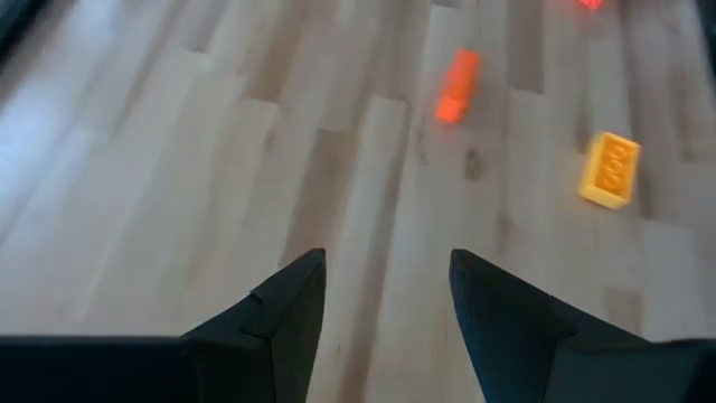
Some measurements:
Before I do anything, I need to know how wide the orange brick is.

~3 cm

Give me a length estimate for the orange brick.

~7 cm

Find the distance between the orange brick and the camera.

~34 cm

